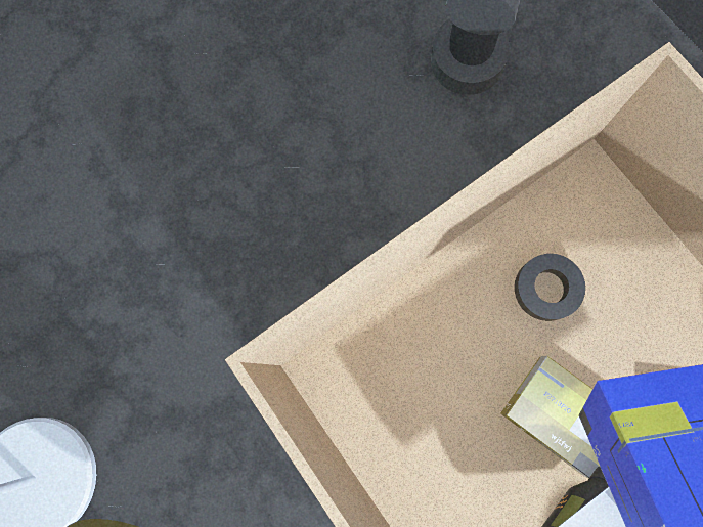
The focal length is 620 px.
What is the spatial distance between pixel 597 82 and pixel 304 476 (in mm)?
486

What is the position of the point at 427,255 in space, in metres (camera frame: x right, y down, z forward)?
(0.071, -0.008, 0.573)

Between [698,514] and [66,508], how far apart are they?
515mm

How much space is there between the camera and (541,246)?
59.9 cm

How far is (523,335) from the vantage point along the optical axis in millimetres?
585

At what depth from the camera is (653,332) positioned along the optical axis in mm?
578

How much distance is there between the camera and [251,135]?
25.16 inches

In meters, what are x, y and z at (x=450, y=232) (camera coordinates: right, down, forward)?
(0.088, -0.027, 0.541)

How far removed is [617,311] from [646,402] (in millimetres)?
203

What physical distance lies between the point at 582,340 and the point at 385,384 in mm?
192

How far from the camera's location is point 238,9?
66.6cm

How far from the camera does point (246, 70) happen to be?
25.69 inches

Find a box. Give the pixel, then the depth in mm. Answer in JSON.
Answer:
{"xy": [554, 413], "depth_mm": 543}

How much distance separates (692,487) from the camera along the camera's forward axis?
0.360m

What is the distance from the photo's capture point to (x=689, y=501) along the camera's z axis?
355 millimetres
